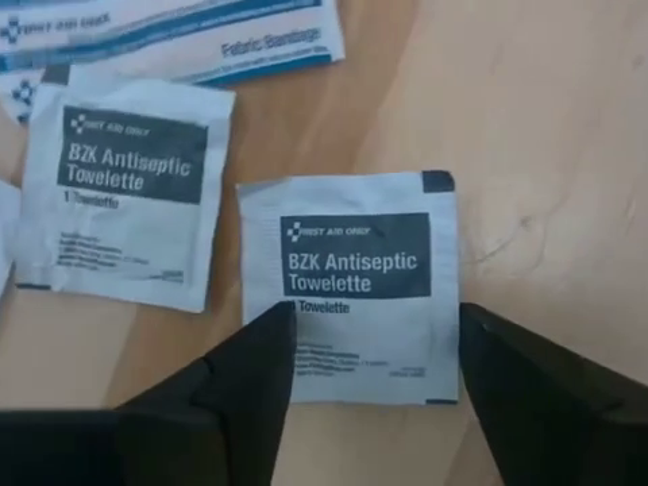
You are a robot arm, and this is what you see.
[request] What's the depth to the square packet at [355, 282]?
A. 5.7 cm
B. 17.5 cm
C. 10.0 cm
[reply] C. 10.0 cm
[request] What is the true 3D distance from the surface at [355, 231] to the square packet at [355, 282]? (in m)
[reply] 0.012 m
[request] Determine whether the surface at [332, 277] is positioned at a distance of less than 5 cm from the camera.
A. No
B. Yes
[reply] A. No
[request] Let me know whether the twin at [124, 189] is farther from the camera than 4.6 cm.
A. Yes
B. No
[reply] A. Yes
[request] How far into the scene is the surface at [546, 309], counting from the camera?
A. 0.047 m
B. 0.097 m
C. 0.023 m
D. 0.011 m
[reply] B. 0.097 m
